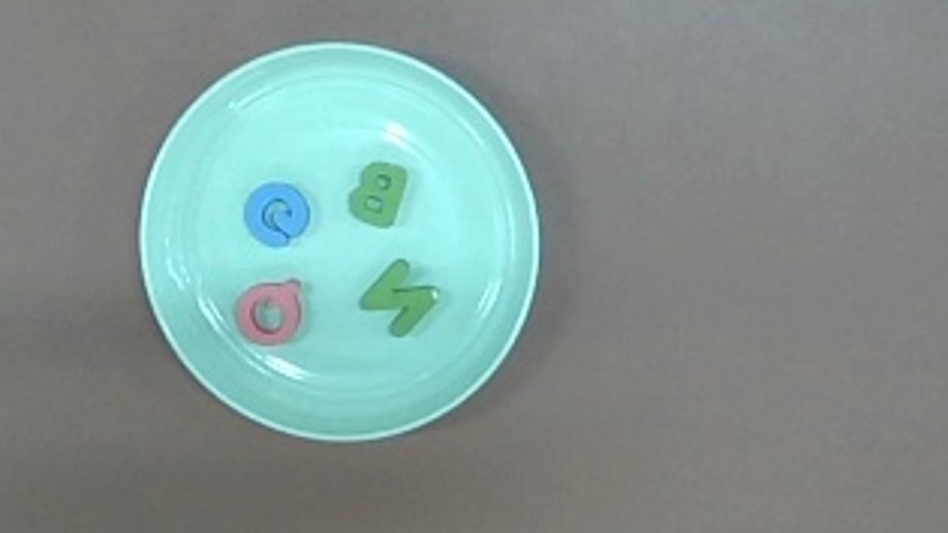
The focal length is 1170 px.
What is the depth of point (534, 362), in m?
0.610
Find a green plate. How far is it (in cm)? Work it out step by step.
Pixel: (338, 212)
Edges: (142, 243), (537, 243)
Size in pixels = 537 - 142 = 395 px
Real size ~ 19.6 cm
Distance from the camera = focal length * real size / size in pixels = 1170 * 19.6 / 395 = 58.1 cm
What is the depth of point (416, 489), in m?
0.622
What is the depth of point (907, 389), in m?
0.610
